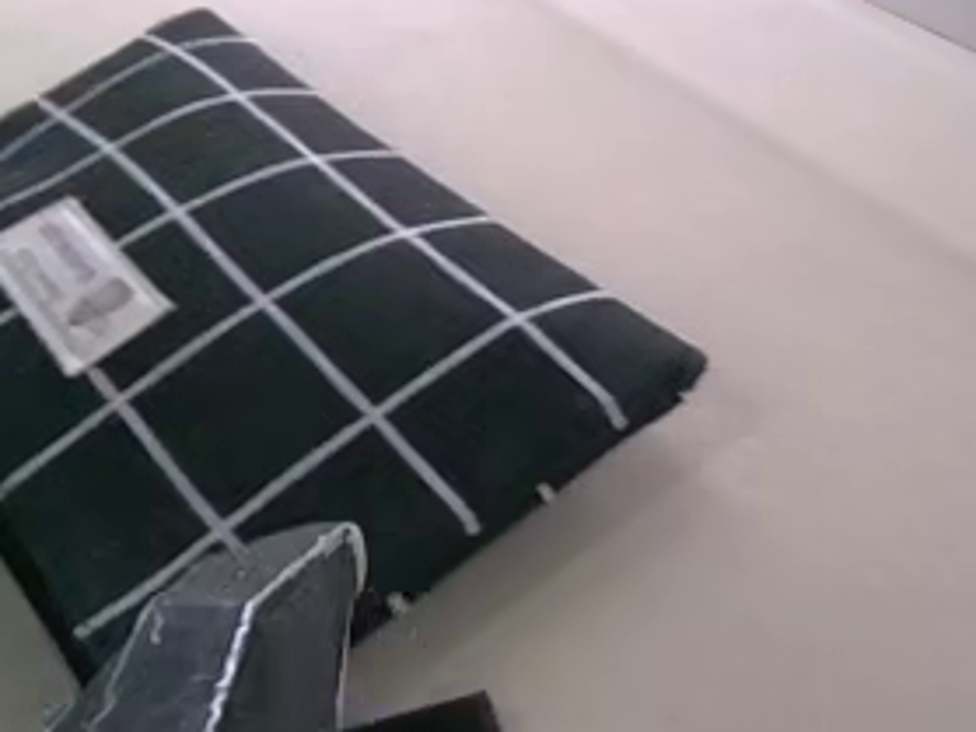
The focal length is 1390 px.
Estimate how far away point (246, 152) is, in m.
0.307
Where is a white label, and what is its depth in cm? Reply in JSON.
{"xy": [75, 285], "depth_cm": 28.5}
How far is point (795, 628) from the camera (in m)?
0.227
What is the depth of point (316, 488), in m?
0.240
